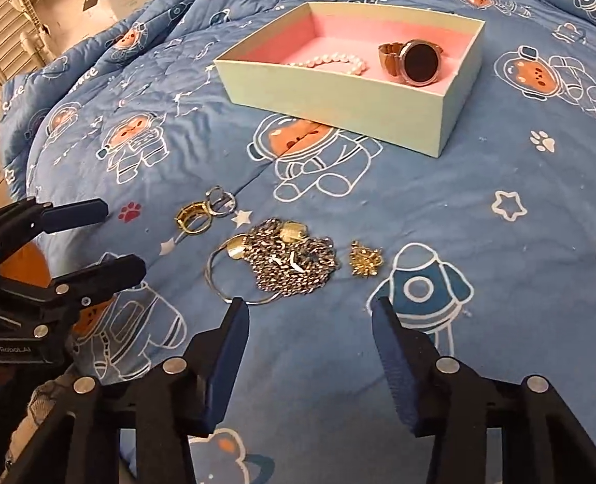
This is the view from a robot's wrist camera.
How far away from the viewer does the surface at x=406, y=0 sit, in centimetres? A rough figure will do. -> 34 centimetres
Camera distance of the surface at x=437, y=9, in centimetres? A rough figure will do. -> 32 centimetres
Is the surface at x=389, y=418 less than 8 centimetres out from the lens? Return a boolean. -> False
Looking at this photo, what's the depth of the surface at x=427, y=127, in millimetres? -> 170 millimetres
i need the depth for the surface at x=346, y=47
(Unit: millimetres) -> 289 millimetres
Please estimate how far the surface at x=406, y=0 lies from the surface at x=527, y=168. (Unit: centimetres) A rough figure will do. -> 35 centimetres
